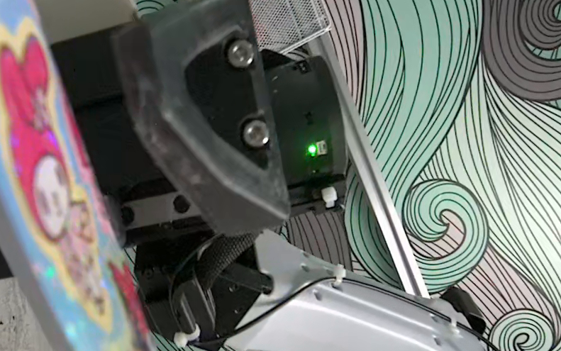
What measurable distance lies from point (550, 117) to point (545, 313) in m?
0.28

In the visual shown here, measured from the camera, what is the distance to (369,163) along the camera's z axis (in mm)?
746

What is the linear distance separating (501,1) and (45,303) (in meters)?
0.79

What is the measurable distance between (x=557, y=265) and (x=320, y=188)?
2.166ft

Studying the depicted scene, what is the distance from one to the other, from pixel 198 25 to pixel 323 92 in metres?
0.13

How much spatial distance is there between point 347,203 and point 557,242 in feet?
0.96

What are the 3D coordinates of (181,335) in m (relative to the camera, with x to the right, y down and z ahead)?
(-0.055, 0.083, 0.256)

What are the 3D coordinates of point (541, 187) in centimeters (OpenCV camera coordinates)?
(35.9, 1.7, 77.7)

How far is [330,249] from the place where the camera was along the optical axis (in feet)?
2.62

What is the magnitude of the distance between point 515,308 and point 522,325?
2.7 cm

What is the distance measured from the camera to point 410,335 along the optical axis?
0.33 meters

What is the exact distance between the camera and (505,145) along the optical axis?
76.8 centimetres

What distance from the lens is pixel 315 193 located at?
0.871ft

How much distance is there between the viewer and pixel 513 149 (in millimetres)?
769

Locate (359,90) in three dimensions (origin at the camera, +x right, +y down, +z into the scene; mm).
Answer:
(108, -118, 752)

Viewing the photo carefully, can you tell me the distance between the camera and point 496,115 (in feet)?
2.50

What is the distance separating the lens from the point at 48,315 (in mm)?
53

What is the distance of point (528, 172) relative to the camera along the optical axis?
774 mm
